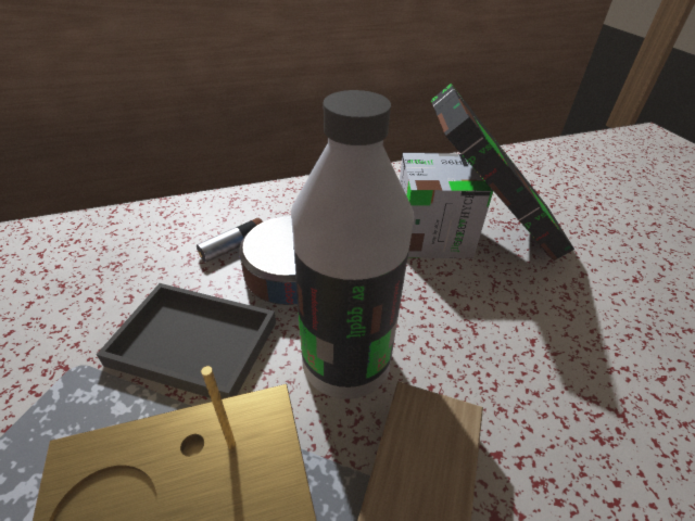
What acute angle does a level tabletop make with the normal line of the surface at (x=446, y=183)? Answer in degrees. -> 90°
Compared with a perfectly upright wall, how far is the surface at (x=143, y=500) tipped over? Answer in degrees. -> 90°
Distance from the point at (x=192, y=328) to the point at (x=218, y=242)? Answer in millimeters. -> 89 millimetres
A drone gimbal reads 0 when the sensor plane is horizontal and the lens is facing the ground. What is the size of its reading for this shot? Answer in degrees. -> 48°
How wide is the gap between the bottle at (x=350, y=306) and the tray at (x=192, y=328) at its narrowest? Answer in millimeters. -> 30 millimetres
